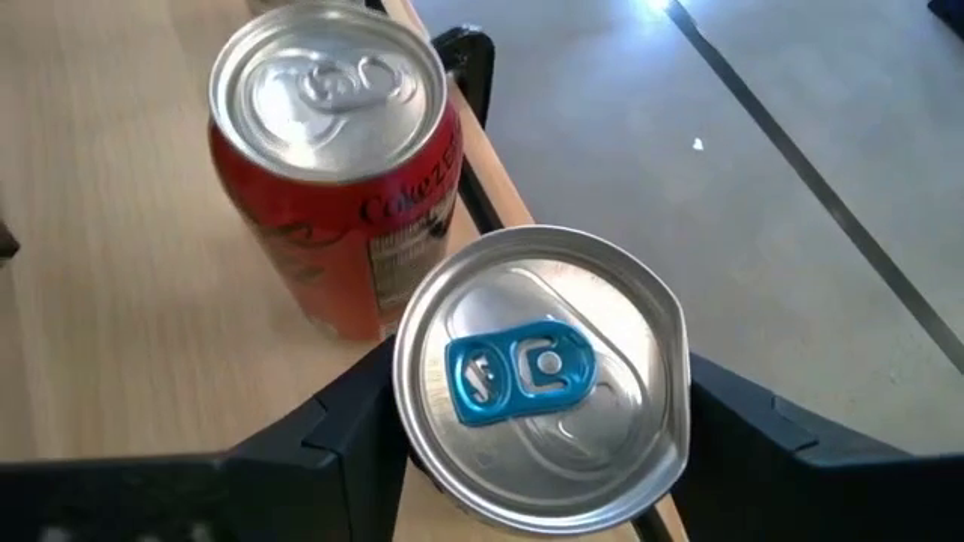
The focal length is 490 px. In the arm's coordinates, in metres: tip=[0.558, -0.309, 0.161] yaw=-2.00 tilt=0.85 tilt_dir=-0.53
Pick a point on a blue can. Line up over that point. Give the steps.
Blue can: pixel (530, 377)
Spot straight below the gripper: (538, 355)
Gap right in the picture ≈ -0.007 m
Gap up in the picture ≈ -0.012 m
Picture right, in the arm's axes = (cos(yaw), sin(yaw)) = (cos(-2.00), sin(-2.00)) = (-0.416, -0.909)
Picture up, in the arm's axes = (-sin(yaw), cos(yaw)) = (0.909, -0.416)
Move = gap right * picture right + gap up * picture up = -0.007 * (-0.416, -0.909) + (-0.012) * (0.909, -0.416) = (-0.008, 0.011) m
New position = tip + move = (0.558, -0.309) + (-0.008, 0.011) = (0.550, -0.298) m
Distance to move = sqrt((-0.008)^2 + 0.011^2) = 0.014 m
Lined up already (within 0.02 m)? 0.014 < 0.02, so yes
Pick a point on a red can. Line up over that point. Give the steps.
Red can: pixel (336, 166)
Spot straight below the gripper: (538, 355)
Gap right in the picture ≈ -0.047 m
Gap up in the picture ≈ 0.038 m
Picture right, in the arm's axes = (cos(yaw), sin(yaw)) = (cos(-2.00), sin(-2.00)) = (-0.416, -0.909)
Picture up, in the arm's axes = (-sin(yaw), cos(yaw)) = (0.909, -0.416)
Move = gap right * picture right + gap up * picture up = -0.047 * (-0.416, -0.909) + 0.038 * (0.909, -0.416) = (0.054, 0.027) m
New position = tip + move = (0.558, -0.309) + (0.054, 0.027) = (0.612, -0.282) m
Distance to move = sqrt(0.054^2 + 0.027^2) = 0.060 m
Lined up already (within 0.02 m)? 0.060 >= 0.02, so no
